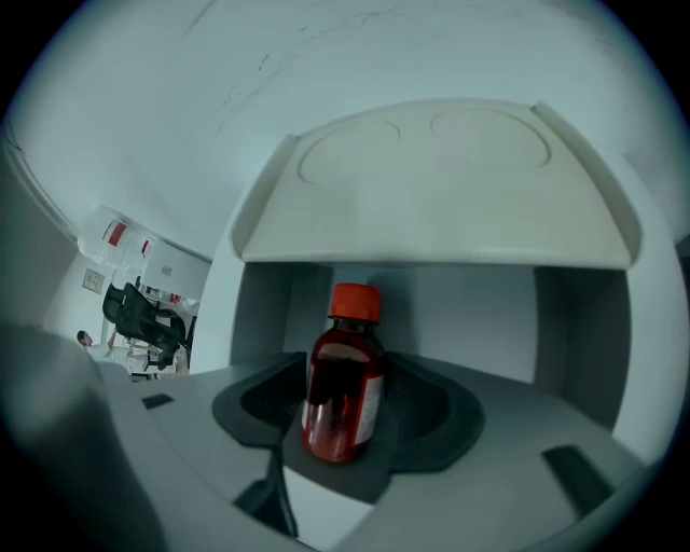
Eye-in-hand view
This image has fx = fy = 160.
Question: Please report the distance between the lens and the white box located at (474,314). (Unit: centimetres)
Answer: 8.8 cm

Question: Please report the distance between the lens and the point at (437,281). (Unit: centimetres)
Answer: 10.4 cm

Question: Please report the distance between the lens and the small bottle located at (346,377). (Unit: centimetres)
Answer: 7.7 cm

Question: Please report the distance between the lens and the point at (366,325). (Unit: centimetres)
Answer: 9.2 cm

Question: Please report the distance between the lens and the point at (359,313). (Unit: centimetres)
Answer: 8.9 cm

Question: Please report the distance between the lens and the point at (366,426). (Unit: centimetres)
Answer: 7.0 cm

